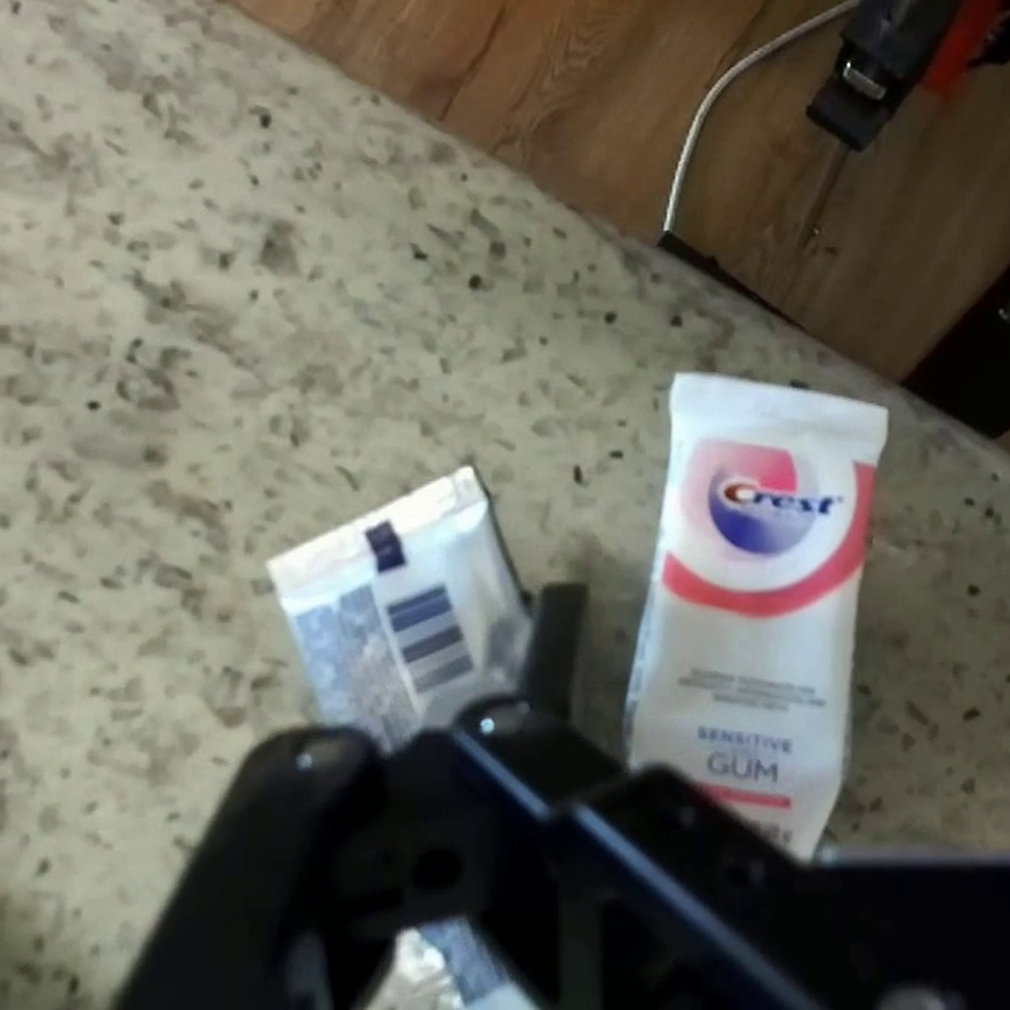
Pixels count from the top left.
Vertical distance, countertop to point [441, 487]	0 mm.
